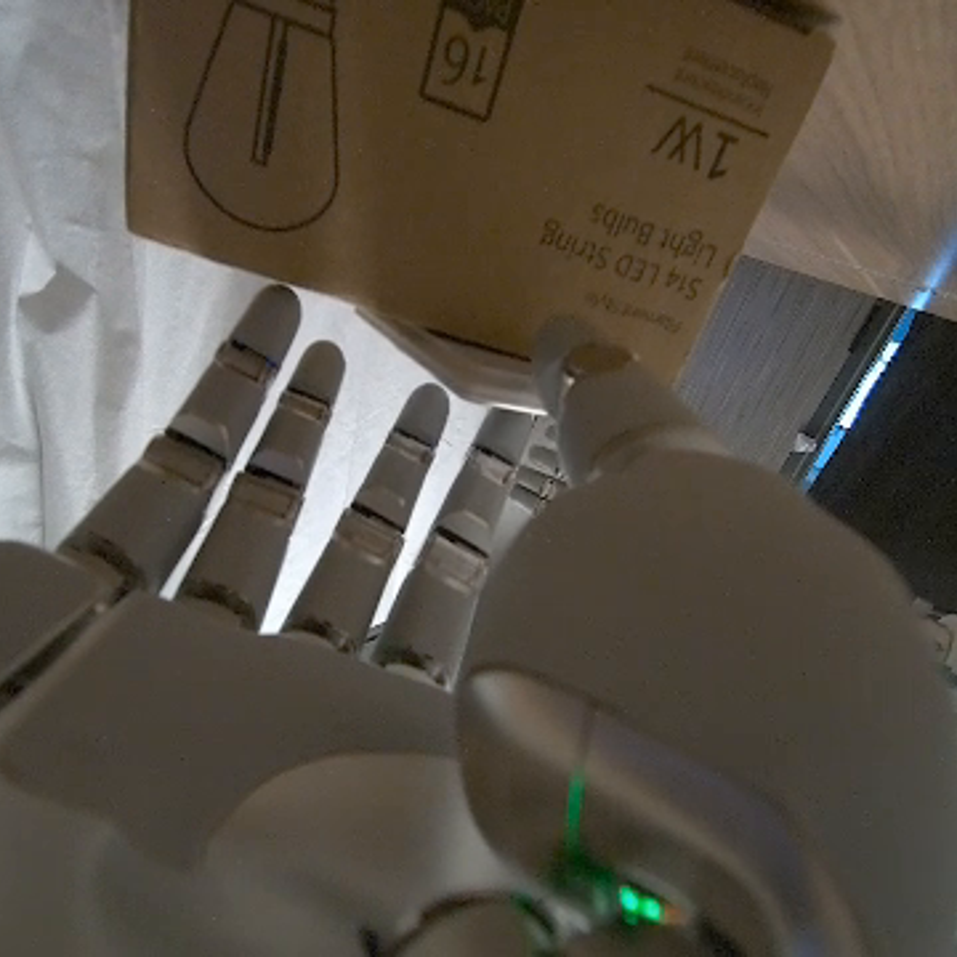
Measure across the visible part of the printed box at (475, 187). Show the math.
Physical span ≈ 15.2 cm
Edge pixels: (131, 187), (769, 187)
Apparent span = 769 - 131 = 638 px
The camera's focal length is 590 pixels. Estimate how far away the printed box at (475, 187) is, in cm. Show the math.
Distance from the camera = focal length * physical span / apparent span = 590 * 15.2 / 638 = 14.1 cm
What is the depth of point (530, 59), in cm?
12.9
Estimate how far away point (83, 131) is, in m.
0.538
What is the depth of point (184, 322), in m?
0.699
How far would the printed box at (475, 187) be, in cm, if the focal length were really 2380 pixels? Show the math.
Distance from the camera = focal length * physical span / apparent span = 2380 * 15.2 / 638 = 56.7 cm
